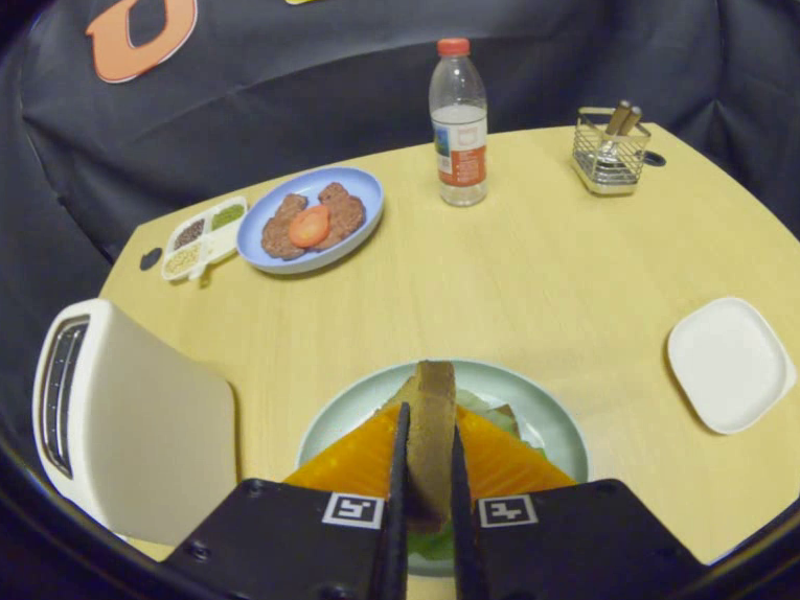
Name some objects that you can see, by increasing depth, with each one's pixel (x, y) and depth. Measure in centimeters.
1. light green plate: [542, 422]; 21.5 cm
2. plastic water bottle: [457, 104]; 32.2 cm
3. white divided tray: [190, 261]; 39.0 cm
4. tomato slice: [310, 227]; 39.6 cm
5. brown meat patty: [275, 240]; 39.8 cm
6. metal wire basket: [606, 164]; 39.9 cm
7. brown meat patty: [347, 212]; 42.1 cm
8. blue plate: [362, 184]; 46.4 cm

